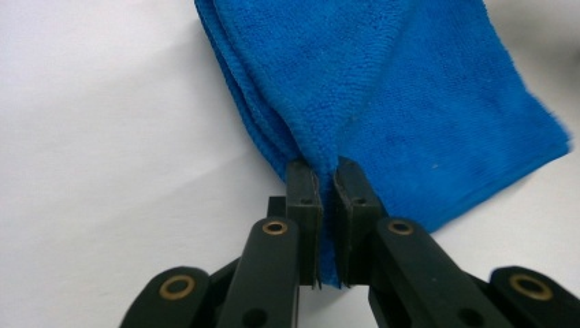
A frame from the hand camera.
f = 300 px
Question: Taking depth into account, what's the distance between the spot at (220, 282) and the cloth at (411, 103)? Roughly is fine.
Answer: 127 mm.

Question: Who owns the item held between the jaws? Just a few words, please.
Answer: Can't tell from the photo

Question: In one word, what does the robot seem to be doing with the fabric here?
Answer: Grasping

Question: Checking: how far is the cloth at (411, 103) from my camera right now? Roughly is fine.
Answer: 149 mm.

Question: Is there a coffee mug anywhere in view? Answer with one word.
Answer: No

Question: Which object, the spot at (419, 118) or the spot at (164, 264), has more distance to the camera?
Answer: The spot at (419, 118).

